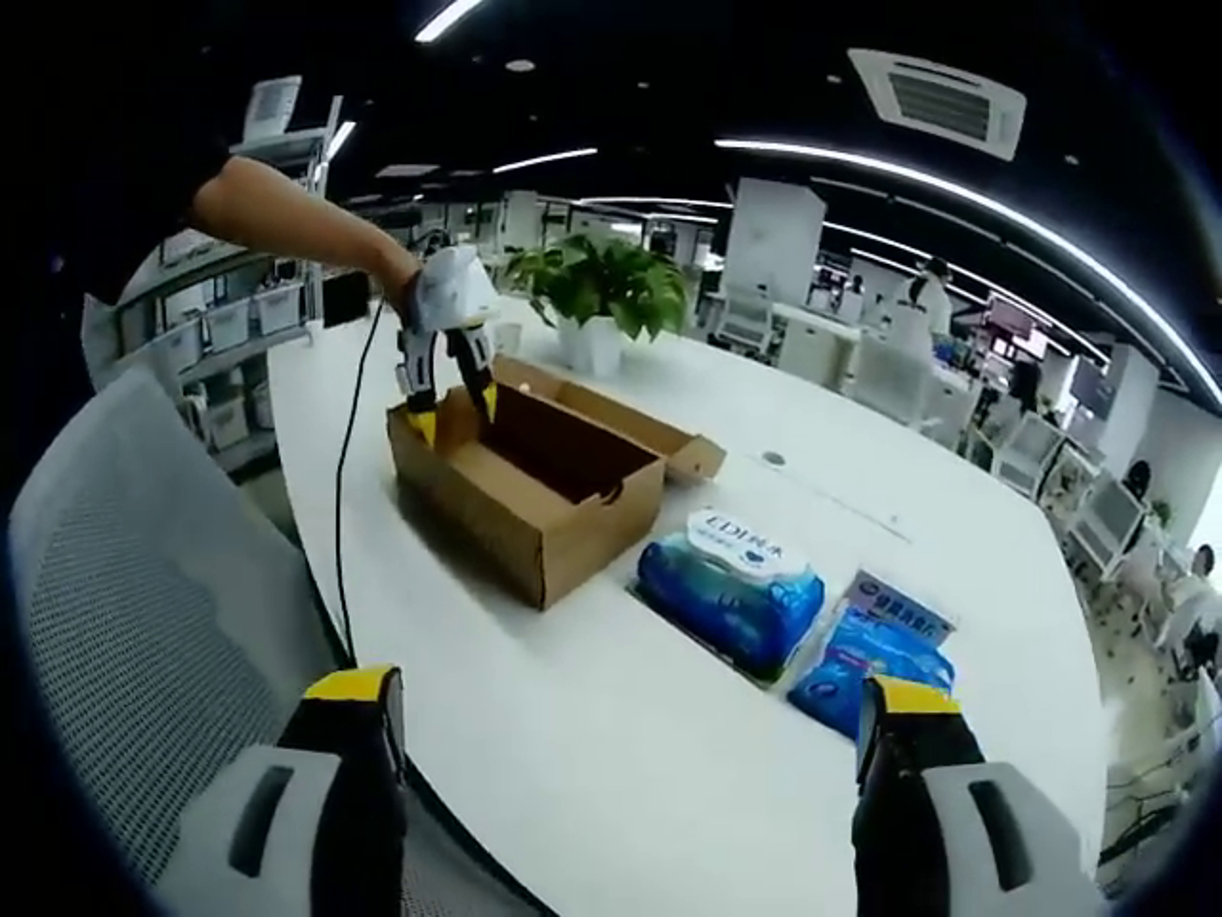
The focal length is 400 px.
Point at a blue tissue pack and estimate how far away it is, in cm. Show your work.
Pixel: (715, 577)
Endpoints: (695, 637), (763, 535)
Span in the image = √((763 - 695)² + (637 - 535)²) = 123 px
True span ≈ 10.1 cm
Distance from the camera = focal length × true span / span in the image = 400 × 10.1 / 123 = 32.8 cm
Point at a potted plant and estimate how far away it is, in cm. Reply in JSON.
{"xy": [608, 291], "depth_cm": 70.3}
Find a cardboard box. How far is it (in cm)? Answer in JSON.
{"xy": [554, 491], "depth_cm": 45.4}
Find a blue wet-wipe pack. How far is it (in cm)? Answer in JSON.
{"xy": [867, 644], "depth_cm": 24.4}
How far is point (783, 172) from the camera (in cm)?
384.9
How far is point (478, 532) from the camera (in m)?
0.333
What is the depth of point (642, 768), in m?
0.217
